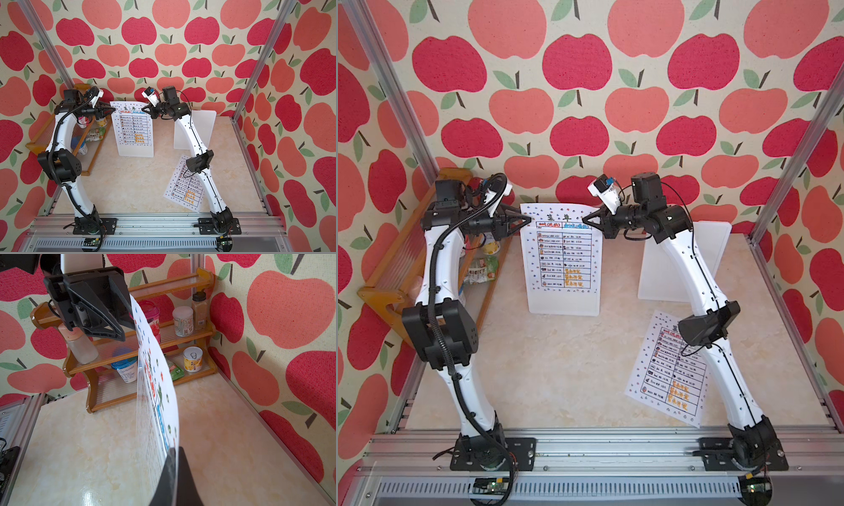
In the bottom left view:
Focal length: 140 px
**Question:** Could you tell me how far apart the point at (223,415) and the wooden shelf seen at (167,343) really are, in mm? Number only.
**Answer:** 284

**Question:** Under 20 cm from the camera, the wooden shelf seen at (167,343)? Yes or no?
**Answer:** no

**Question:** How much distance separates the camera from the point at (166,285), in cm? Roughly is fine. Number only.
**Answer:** 44

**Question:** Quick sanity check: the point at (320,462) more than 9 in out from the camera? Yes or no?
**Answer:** yes

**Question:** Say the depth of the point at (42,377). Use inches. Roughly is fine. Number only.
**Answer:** 23

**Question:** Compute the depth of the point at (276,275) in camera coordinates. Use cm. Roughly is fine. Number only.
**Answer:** 28

